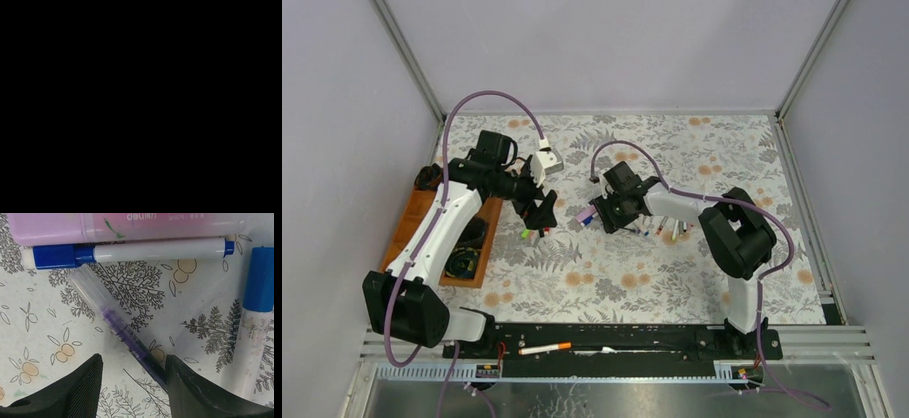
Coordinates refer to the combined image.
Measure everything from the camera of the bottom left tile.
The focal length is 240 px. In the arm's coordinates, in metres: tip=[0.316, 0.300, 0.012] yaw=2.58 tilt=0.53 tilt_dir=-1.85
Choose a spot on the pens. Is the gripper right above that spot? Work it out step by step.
Pens: at (153, 250)
Where the gripper would land: (134, 357)
Error right in the image ≈ 0.011 m
Error up in the image ≈ 0.065 m
Image right, in the arm's axes = (cos(yaw), sin(yaw)) = (cos(2.58), sin(2.58)) = (-0.846, 0.533)
Image up, in the arm's axes = (-sin(yaw), cos(yaw)) = (-0.533, -0.846)
Move = error right × image right + error up × image up = 0.011 × (-0.846, 0.533) + 0.065 × (-0.533, -0.846) = (-0.044, -0.049) m
New position = tip + move = (0.316, 0.300) + (-0.044, -0.049) = (0.272, 0.251) m
Distance to move = √((-0.044)² + (-0.049)²) = 0.066 m
Lined up (within 0.02 m)? 0.066 ≥ 0.02, so no
